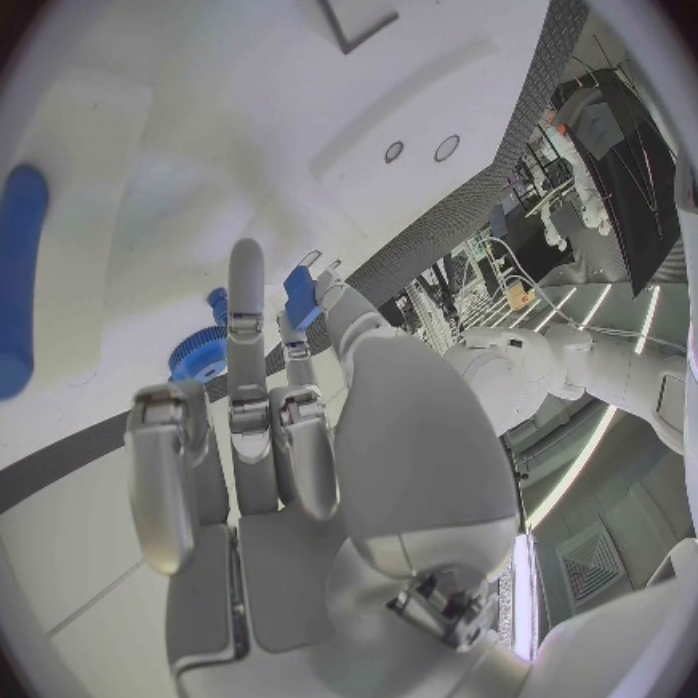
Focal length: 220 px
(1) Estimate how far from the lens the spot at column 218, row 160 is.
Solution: 6.1 cm
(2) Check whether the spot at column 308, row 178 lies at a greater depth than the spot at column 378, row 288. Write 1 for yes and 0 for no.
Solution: 0
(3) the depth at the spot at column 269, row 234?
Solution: 11.3 cm
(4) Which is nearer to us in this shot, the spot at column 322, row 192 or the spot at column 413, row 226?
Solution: the spot at column 322, row 192
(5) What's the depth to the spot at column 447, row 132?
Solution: 10.4 cm
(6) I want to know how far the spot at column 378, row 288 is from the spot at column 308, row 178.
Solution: 35.7 cm
